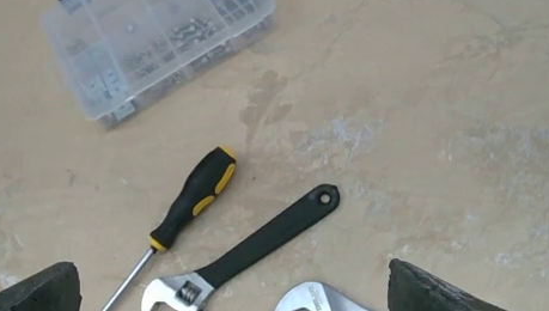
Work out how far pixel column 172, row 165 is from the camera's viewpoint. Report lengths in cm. around 46.7 cm
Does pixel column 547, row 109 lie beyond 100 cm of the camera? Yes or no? no
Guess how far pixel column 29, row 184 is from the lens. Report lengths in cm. around 48.2 cm
